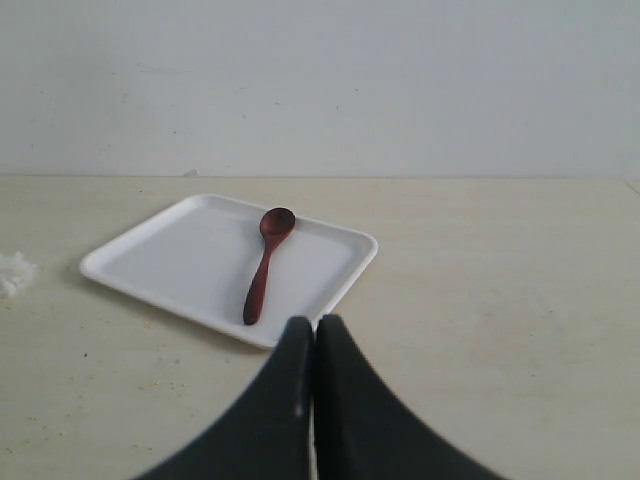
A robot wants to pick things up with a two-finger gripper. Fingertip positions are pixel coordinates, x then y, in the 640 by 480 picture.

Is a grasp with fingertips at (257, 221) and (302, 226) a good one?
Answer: No

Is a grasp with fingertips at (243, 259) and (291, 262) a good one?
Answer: Yes

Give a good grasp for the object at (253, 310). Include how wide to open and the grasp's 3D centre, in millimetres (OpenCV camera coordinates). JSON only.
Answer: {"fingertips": [[251, 264], [280, 264]], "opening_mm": 29, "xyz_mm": [-52, 46, 500]}

